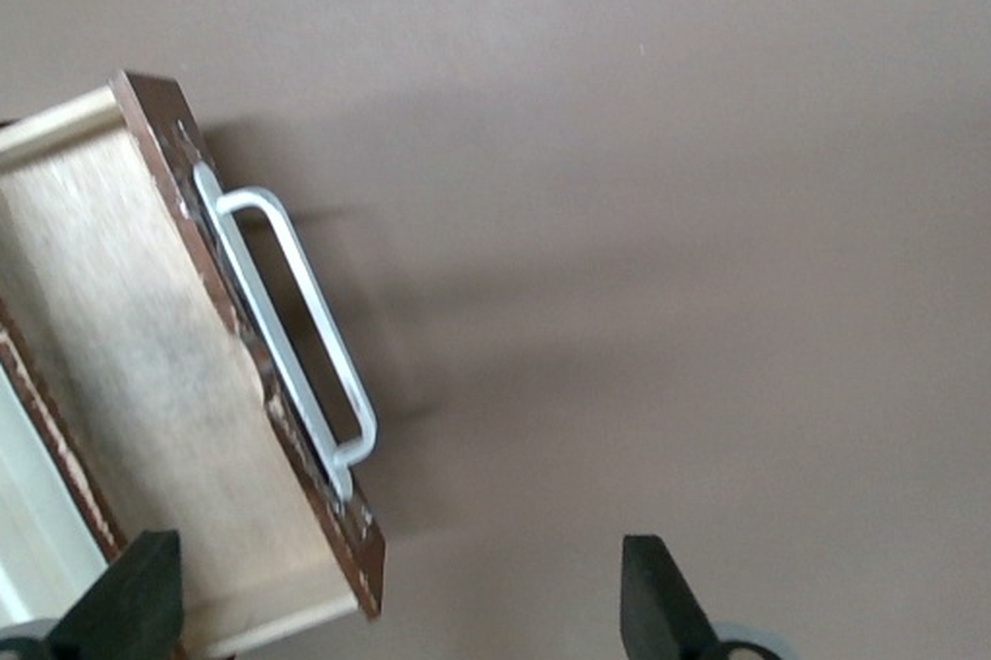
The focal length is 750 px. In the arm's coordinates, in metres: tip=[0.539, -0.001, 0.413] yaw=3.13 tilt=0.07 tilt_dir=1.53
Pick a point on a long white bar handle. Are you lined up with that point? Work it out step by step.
Long white bar handle: pixel (339, 459)
Where the gripper would land: (432, 206)
Offset right in the image ≈ -0.049 m
Offset up in the image ≈ -0.108 m
Image right, in the arm's axes = (cos(yaw), sin(yaw)) = (cos(3.13), sin(3.13)) = (-1.000, 0.012)
Image up, in the arm's axes = (-sin(yaw), cos(yaw)) = (-0.012, -1.000)
Move = offset right × image right + offset up × image up = -0.049 × (-1.000, 0.012) + (-0.108) × (-0.012, -1.000) = (0.050, 0.107) m
New position = tip + move = (0.539, -0.001) + (0.050, 0.107) = (0.589, 0.106) m
Length of the move = √(0.050² + 0.107²) = 0.118 m
Lined up (within 0.02 m)? 0.118 ≥ 0.02, so no
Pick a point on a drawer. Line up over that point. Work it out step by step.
Drawer: pixel (90, 246)
Where the gripper would land: (432, 206)
Offset right in the image ≈ -0.187 m
Offset up in the image ≈ 0.006 m (measured parallel to the ground, though from here the point appears below the landing spot)
Image right, in the arm's axes = (cos(yaw), sin(yaw)) = (cos(3.13), sin(3.13)) = (-1.000, 0.012)
Image up, in the arm's axes = (-sin(yaw), cos(yaw)) = (-0.012, -1.000)
Move = offset right × image right + offset up × image up = -0.187 × (-1.000, 0.012) + 0.006 × (-0.012, -1.000) = (0.187, -0.008) m
New position = tip + move = (0.539, -0.001) + (0.187, -0.008) = (0.726, -0.009) m
Length of the move = √(0.187² + (-0.008)²) = 0.187 m
Lined up before the move (within 0.02 m)? 0.187 ≥ 0.02, so no
